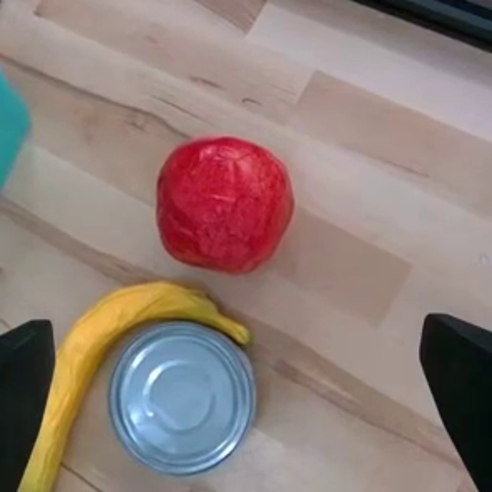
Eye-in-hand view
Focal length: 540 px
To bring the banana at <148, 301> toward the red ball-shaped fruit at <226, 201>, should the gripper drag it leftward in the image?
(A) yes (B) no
B
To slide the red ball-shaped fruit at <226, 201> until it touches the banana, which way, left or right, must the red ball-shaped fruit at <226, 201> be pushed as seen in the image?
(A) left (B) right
A
